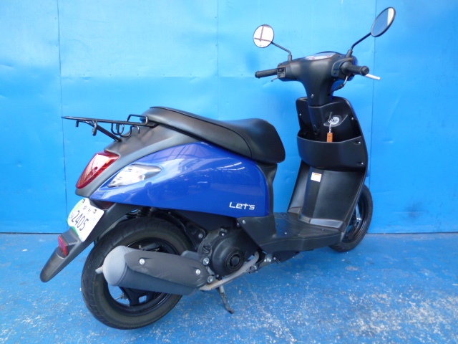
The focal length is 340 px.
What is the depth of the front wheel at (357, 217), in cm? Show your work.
Opposite edges: (368, 188), (334, 250)
Real size: about 38.4 cm
Size in the image = sqrt((368 - 334)^2 + (250 - 188)^2) = 71 px
Distance = focal length * real size / size in the image = 340 * 38.4 / 71 = 183.9 cm
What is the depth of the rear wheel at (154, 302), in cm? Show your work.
Opposite edges: (134, 218), (134, 328)
Real size: about 38.7 cm
Size in the image = 328 - 218 = 110 px
Distance = focal length * real size / size in the image = 340 * 38.7 / 110 = 119.6 cm
